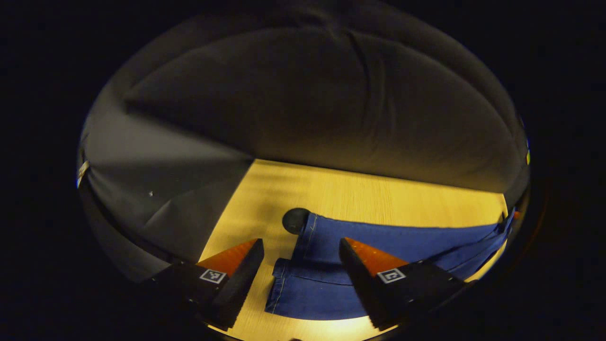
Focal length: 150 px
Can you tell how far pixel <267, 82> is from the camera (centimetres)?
17.0 centimetres

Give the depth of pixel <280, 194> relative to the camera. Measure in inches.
14.0 inches

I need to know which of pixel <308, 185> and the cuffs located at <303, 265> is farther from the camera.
Pixel <308, 185>

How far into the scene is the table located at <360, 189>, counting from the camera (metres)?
0.356 metres

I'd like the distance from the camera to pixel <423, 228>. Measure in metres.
0.257 metres

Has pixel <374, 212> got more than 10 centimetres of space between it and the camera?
Yes

